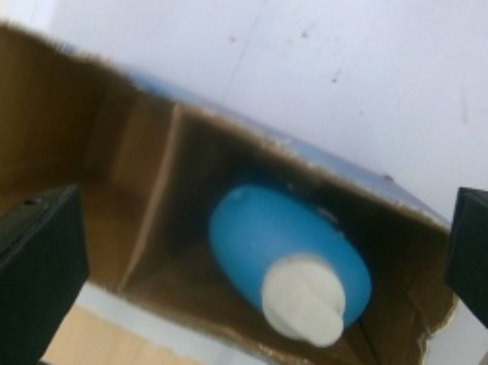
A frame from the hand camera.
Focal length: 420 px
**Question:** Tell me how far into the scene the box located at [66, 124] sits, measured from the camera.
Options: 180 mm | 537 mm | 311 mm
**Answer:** 311 mm

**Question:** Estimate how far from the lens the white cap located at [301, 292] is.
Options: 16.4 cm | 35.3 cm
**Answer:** 16.4 cm

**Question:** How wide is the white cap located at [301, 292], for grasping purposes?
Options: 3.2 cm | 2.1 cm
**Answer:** 3.2 cm

